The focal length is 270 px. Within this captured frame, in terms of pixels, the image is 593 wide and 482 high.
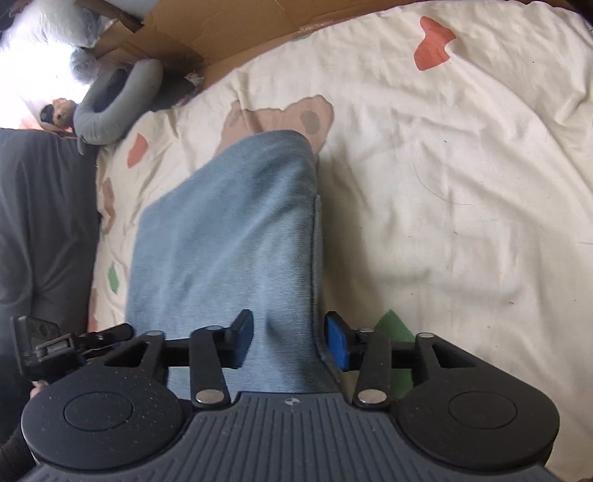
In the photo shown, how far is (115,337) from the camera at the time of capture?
0.242 metres

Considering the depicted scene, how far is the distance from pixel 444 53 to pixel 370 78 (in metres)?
0.079

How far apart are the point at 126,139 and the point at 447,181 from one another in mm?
598

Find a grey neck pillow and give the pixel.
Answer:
(111,108)

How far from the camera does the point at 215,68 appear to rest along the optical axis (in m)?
0.498

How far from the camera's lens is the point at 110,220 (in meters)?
0.544

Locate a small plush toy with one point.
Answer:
(55, 111)

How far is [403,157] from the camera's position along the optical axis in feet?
0.614

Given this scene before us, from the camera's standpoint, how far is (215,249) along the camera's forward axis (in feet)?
0.631

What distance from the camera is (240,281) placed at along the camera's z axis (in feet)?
0.544

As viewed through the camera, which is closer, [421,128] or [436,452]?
[436,452]

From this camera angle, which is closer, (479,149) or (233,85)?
(479,149)

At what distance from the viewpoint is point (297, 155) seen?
0.567 ft

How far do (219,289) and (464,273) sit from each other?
6.11 inches

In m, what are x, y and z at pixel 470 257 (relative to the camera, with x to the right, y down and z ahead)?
(0.107, 0.004, 0.144)

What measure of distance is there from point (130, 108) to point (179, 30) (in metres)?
0.201

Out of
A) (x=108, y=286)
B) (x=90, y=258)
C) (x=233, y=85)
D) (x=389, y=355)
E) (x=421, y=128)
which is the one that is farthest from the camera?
(x=90, y=258)

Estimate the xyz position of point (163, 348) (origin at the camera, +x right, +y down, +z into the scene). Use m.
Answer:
(-0.041, 0.030, 0.076)

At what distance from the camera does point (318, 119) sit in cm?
24.7
